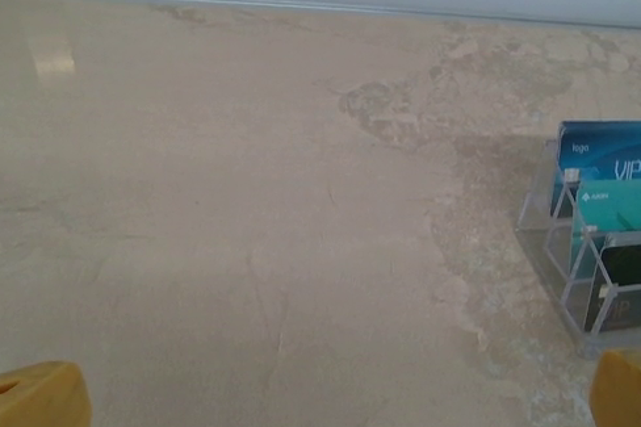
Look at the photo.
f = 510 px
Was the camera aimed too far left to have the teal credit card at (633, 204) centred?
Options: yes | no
yes
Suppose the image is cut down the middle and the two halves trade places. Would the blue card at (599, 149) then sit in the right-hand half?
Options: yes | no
no
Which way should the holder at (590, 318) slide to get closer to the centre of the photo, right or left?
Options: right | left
left
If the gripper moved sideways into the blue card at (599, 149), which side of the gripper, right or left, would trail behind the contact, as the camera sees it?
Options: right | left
left
